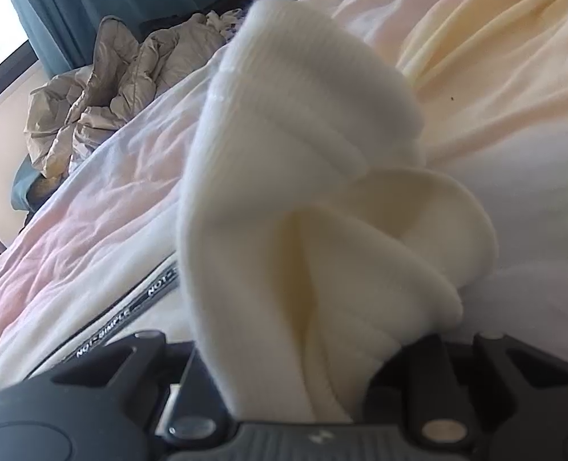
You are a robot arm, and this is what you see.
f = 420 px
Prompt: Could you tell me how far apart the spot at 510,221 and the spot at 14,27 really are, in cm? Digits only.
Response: 180.7

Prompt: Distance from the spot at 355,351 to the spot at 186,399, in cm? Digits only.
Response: 3.3

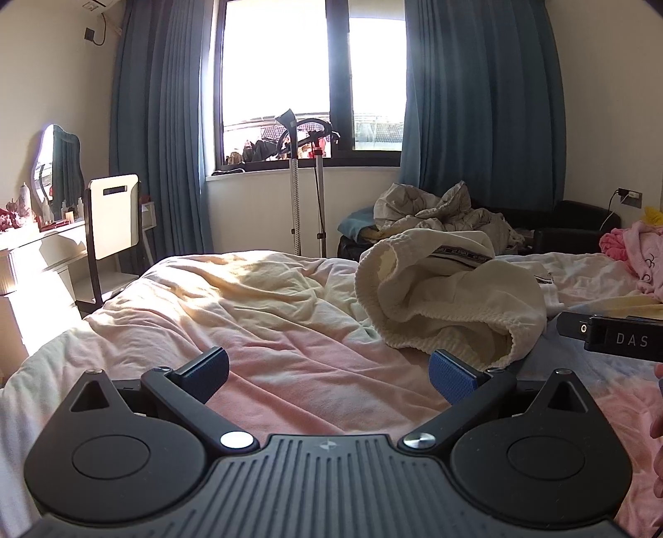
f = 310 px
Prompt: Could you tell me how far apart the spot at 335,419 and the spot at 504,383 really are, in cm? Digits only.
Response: 21.8

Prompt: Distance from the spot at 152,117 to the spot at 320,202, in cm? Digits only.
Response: 125.7

